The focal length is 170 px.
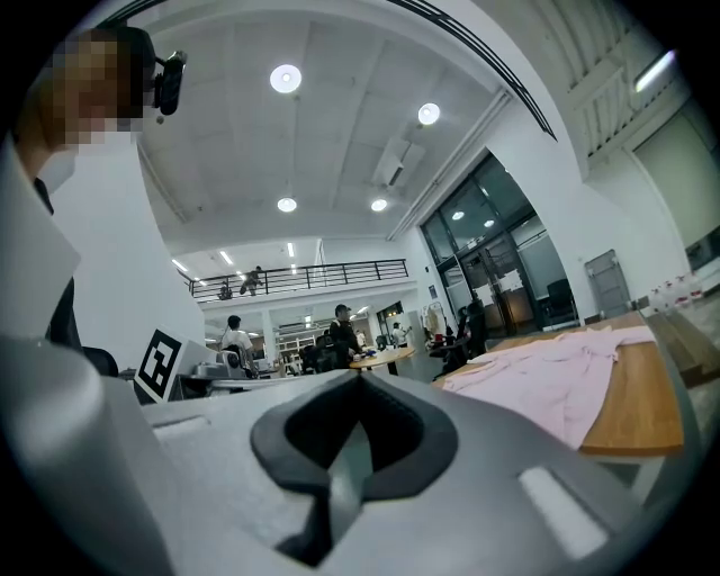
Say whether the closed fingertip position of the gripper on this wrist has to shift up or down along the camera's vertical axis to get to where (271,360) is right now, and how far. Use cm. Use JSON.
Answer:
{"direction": "down", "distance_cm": 189.3}

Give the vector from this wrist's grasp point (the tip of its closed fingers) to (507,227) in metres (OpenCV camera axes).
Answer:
(3.535, -1.501, 3.099)

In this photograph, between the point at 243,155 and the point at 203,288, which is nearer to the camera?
the point at 243,155

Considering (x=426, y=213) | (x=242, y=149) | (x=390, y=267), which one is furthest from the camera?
(x=390, y=267)

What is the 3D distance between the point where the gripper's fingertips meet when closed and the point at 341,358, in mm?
2174

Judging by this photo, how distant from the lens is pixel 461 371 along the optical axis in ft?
2.843

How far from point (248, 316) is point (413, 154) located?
21.788 ft

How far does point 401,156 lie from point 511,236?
3.497 metres

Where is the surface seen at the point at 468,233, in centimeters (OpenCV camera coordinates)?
(317.8, -161.6, 442.0)

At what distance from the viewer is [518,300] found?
128.12 inches

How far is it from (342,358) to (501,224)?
15.176ft

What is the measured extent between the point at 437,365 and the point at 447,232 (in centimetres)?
405.6

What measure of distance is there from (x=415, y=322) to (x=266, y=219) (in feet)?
21.747

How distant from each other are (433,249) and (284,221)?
17.868ft

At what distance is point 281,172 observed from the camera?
4.202 m

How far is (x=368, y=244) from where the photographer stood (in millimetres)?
6607

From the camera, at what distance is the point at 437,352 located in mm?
2469

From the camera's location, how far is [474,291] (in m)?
4.465

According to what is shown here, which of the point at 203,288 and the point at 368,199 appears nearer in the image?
the point at 203,288

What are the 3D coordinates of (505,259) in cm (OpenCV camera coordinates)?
(360.4, -71.4, 345.8)

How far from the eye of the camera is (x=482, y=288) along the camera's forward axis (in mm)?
4195

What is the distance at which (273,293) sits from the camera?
4.680 m

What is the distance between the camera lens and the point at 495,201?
3.417 metres

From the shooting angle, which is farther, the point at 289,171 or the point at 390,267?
the point at 390,267

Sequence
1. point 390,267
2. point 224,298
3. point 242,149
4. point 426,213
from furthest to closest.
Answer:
point 390,267, point 426,213, point 224,298, point 242,149

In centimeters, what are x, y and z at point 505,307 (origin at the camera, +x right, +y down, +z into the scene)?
(371.5, 51.1, 358.0)

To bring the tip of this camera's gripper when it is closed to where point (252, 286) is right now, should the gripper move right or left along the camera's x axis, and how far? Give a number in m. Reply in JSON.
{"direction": "left", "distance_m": 3.262}
